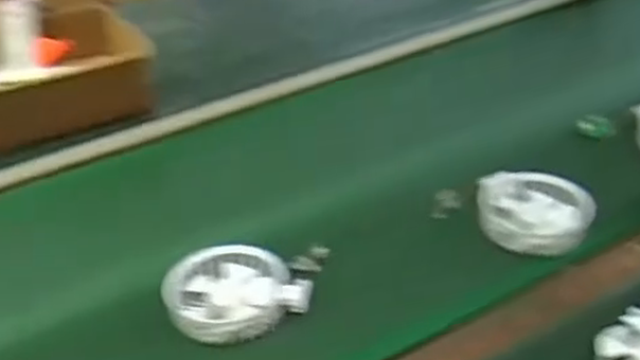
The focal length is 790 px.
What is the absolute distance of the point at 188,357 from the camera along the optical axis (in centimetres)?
61.0

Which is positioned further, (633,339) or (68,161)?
(68,161)

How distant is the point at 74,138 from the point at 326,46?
1.591 ft

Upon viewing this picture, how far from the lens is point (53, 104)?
34.37 inches

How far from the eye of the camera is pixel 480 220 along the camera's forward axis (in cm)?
71.1

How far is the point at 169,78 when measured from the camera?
99.9 centimetres

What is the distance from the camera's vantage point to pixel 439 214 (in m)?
0.711

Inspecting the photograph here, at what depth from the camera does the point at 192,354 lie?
2.008ft

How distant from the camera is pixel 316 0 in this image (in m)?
1.233

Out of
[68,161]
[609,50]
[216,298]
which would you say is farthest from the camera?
[609,50]

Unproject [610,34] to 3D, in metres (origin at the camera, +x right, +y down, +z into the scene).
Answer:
(0.434, -0.217, 1.169)

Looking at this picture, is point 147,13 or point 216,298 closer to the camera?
point 216,298

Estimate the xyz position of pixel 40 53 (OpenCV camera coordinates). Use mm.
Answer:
(-334, -151, 953)

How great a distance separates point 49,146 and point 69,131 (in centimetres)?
2.9

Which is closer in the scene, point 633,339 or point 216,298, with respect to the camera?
point 633,339

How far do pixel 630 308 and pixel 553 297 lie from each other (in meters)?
0.069

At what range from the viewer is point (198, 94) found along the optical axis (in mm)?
1022

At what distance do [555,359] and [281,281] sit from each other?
0.217 m

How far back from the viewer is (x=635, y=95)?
1.057 metres

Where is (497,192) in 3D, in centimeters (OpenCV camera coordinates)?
(16.9, 1.2, 74.7)

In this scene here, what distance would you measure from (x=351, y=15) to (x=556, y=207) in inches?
24.74

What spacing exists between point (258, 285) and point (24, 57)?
0.492m

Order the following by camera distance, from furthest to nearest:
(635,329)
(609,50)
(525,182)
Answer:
(609,50), (525,182), (635,329)
